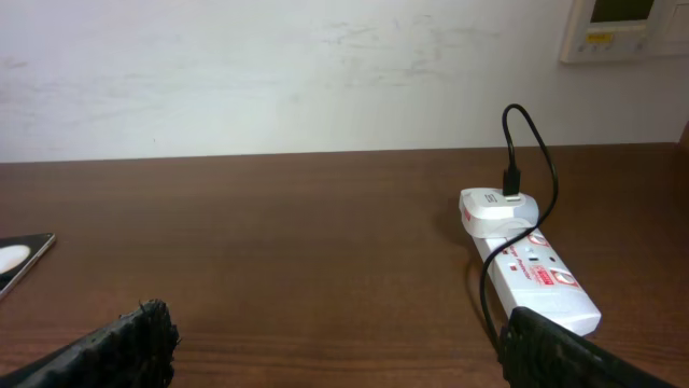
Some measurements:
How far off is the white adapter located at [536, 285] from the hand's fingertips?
~0.260 meters
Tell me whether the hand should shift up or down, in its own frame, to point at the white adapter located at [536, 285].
down
